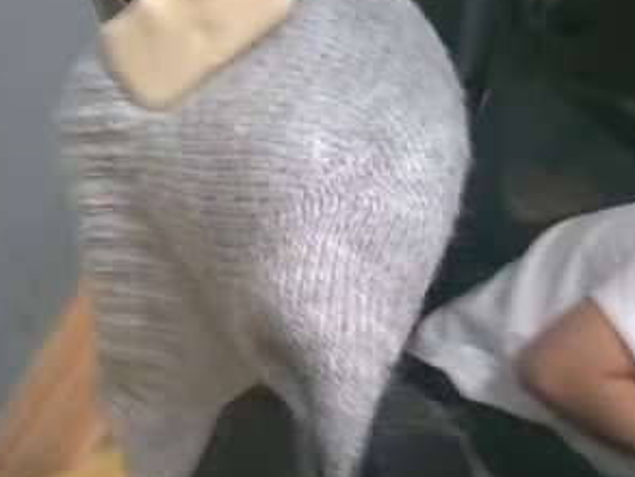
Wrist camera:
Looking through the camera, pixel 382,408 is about 7.4 cm away.
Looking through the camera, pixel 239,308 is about 8.3 cm away.
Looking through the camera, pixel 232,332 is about 8.6 cm away.
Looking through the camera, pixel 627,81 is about 14.6 cm away.
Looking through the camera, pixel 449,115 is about 10.3 cm away.
